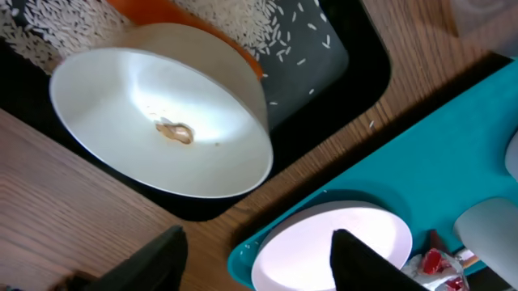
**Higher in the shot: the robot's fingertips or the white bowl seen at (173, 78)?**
the white bowl seen at (173, 78)

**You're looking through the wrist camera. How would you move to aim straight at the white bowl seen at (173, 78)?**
left: 58 mm, up: 36 mm

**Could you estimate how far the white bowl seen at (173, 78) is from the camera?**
178 mm

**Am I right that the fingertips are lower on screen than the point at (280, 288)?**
no

